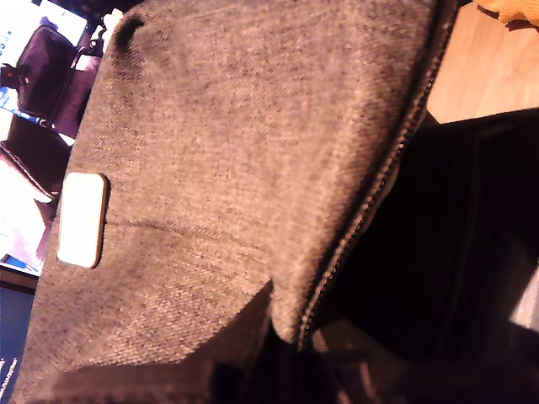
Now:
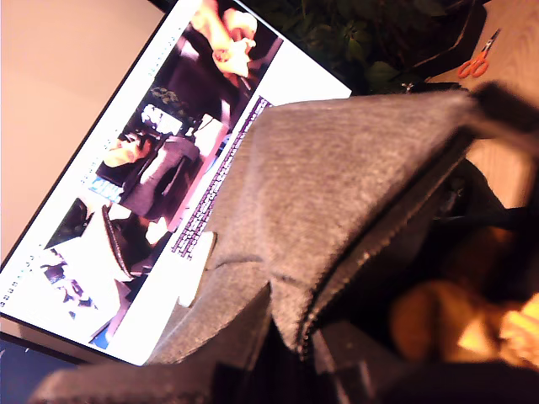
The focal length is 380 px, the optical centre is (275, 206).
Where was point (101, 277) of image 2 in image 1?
[19, 198]
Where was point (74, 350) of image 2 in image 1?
[2, 274]
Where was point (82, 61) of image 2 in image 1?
out of view
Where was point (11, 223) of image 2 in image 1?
out of view
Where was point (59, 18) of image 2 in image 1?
out of view
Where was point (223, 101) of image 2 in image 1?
out of view
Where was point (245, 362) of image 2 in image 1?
on the gripper
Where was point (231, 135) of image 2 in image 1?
hidden
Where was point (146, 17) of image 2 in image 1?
out of view
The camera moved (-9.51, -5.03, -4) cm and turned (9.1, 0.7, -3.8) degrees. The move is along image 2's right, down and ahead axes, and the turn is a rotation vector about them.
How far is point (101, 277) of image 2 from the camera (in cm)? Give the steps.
Match in image 1: (19, 198)
Lens distortion: small
Corrected for the turn = (19, 198) rotated by (-9.1, -0.7, 3.8) degrees = (10, 241)
Disparity in x = 10 - 101 = -91 px
Pixels from centre = 10 - 275 = -265 px
Depth = (focal length * move right - pixels from centre * move ahead) / disparity = (380 * (-9.51) - (-265) * (-4)) / (-91) = (-3613.8 - 1060) / (-91) = -4673.8 / (-91) = 51.4 cm
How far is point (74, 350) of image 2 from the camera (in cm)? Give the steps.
Match in image 1: (2, 274)
Lens distortion: small
Corrected for the turn = (2, 274) rotated by (-9.1, -0.7, 3.8) degrees = (-22, 320)
Disparity in x = -22 - 74 = -96 px
Pixels from centre = -22 - 275 = -297 px
Depth = (focal length * move right - pixels from centre * move ahead) / disparity = (380 * (-9.51) - (-297) * (-4)) / (-96) = (-3613.8 - 1188) / (-96) = -4801.8 / (-96) = 50.0 cm
